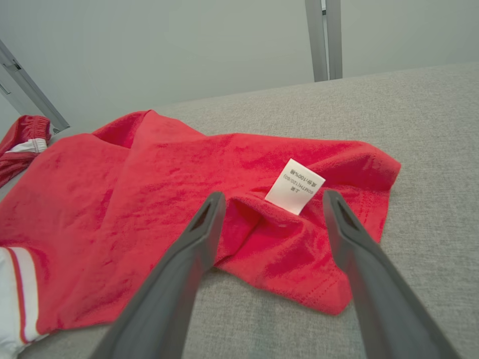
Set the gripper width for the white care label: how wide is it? 2.5 centimetres.
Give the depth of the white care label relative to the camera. 15.7 centimetres.
